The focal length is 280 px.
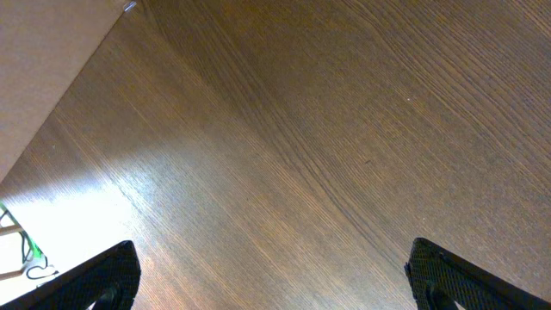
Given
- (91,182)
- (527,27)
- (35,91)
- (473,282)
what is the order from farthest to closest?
(91,182) > (35,91) > (527,27) > (473,282)

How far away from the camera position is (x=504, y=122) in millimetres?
287

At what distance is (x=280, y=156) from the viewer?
342mm

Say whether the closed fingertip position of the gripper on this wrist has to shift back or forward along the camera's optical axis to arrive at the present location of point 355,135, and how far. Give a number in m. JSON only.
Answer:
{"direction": "forward", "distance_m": 0.226}

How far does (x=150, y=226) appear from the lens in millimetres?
389

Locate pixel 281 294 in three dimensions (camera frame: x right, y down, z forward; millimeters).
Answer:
(6, 178, 355)

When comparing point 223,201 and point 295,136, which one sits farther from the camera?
point 223,201

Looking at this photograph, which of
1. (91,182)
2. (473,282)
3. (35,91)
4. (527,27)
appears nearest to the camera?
(473,282)

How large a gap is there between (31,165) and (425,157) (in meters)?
0.56

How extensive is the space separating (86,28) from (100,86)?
7.5 centimetres

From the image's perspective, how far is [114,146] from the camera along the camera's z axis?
0.39m

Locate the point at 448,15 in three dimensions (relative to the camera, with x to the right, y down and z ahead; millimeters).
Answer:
(182, -147, 291)

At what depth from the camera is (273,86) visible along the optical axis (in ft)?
1.11

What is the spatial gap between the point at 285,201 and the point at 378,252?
0.12 m

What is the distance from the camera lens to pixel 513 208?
291mm

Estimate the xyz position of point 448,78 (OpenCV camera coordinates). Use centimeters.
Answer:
(18.5, -8.2, 29.6)

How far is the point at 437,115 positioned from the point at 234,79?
237 millimetres

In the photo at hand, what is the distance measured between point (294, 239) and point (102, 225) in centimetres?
28.6

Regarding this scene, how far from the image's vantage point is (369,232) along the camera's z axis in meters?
0.33

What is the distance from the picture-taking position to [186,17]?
356mm

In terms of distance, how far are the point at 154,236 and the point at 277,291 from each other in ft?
0.61

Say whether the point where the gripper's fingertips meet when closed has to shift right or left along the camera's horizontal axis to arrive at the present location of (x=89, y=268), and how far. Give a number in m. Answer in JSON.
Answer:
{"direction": "left", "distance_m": 0.048}

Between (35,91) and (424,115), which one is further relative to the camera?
(35,91)

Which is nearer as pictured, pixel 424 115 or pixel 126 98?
pixel 424 115

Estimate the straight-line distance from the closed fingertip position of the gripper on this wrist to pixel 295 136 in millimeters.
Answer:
249

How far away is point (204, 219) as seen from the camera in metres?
0.37

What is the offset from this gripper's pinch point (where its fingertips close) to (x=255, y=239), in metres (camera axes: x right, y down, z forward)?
(-0.025, 0.074, 0.262)
